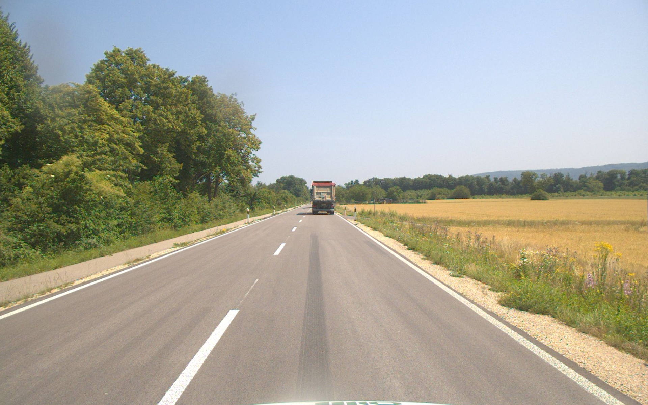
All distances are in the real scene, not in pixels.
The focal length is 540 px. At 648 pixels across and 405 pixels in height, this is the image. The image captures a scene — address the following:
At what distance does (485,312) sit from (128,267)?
1056 cm

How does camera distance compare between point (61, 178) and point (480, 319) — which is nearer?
point (480, 319)

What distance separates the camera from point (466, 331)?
256 inches

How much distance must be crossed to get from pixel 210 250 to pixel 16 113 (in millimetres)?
12356

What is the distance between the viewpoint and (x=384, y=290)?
9.38 metres

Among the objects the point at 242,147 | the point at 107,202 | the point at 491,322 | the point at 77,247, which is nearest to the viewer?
the point at 491,322

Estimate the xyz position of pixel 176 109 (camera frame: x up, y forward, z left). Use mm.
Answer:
(6523, 41374, 11649)

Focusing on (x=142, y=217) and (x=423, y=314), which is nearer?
(x=423, y=314)

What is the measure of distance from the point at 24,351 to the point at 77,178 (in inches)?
602

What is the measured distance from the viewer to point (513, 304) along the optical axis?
845 cm

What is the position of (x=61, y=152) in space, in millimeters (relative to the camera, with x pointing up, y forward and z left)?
(1937, 23657, 11621)

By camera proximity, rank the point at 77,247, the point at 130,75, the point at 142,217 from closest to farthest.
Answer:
the point at 77,247
the point at 142,217
the point at 130,75

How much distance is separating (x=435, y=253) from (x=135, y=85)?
32150 mm

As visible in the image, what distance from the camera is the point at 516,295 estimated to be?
871 cm

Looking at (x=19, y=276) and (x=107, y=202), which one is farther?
(x=107, y=202)

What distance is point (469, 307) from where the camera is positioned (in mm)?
8016

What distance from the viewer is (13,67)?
2498 cm

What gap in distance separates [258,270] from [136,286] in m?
2.72

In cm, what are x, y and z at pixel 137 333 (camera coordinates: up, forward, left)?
(-152, 643, 227)

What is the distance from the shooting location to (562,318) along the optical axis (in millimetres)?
7695

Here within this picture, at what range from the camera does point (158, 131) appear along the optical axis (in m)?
43.1

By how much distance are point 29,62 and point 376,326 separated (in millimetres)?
24048

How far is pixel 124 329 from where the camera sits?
6.74 m
